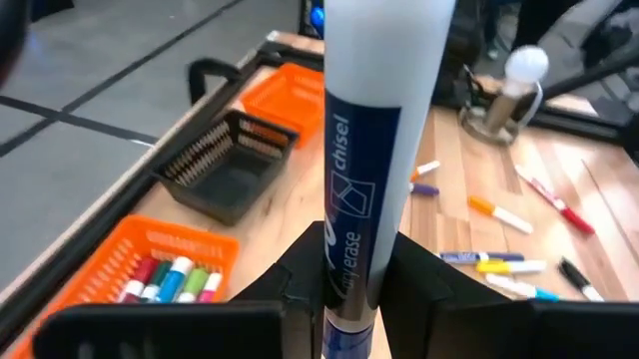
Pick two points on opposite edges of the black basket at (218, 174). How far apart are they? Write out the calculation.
Physical span ≈ 15.2 cm
Edges: (187, 205), (269, 123)
Span in the image = √((269 - 187)² + (205 - 123)²) = 116 px
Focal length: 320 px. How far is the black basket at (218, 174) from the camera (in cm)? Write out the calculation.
Distance = focal length · physical span / span in the image = 320 · 15.2 / 116 = 41.9 cm
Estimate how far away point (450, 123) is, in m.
0.593
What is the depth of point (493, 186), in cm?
48.1
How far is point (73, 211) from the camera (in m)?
1.363
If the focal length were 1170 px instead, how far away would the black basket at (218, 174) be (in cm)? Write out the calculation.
Distance = focal length · physical span / span in the image = 1170 · 15.2 / 116 = 153.3 cm
